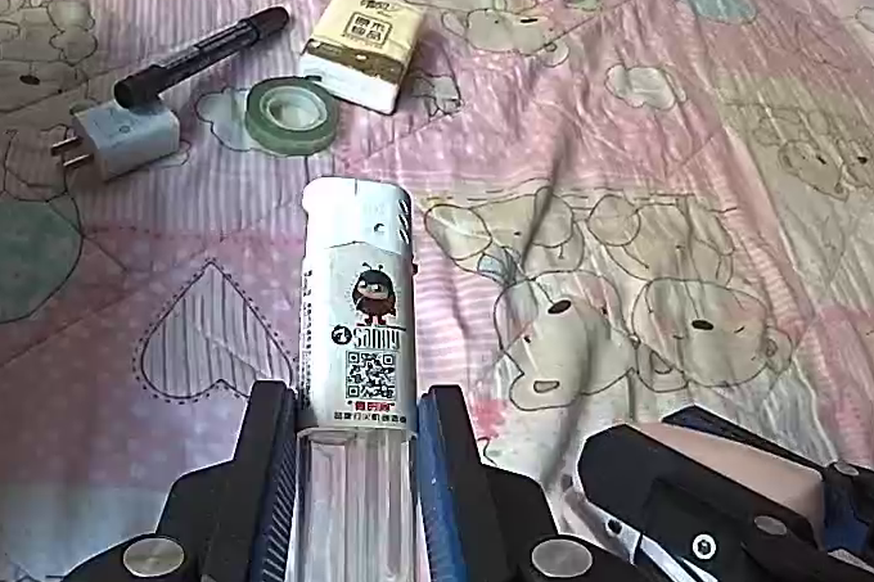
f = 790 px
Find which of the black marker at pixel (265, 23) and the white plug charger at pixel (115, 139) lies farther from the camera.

The black marker

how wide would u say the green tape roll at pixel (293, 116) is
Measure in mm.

46 millimeters

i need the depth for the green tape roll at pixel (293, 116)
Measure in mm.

397 millimeters

